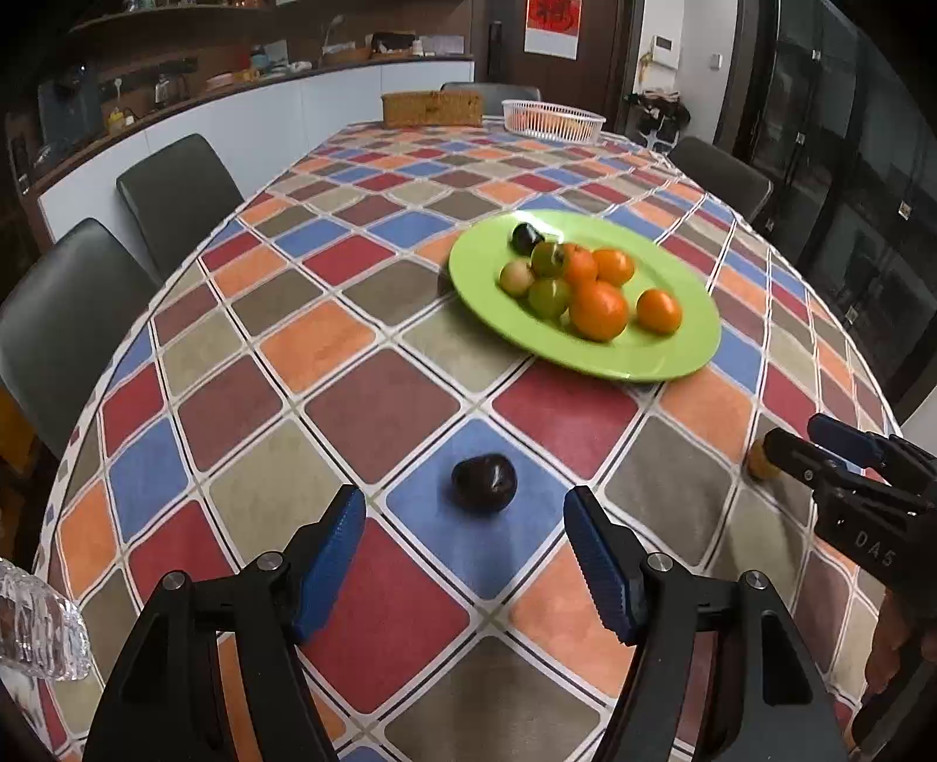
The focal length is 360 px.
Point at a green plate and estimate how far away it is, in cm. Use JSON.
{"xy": [674, 358], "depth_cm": 20.0}
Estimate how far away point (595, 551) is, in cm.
8.6
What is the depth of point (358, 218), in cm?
34.3
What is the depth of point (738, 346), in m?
0.239
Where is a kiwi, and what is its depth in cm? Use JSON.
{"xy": [757, 463], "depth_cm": 16.0}
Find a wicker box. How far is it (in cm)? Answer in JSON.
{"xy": [432, 109], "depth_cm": 67.4}
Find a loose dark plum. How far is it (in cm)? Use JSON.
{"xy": [484, 482], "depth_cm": 14.8}
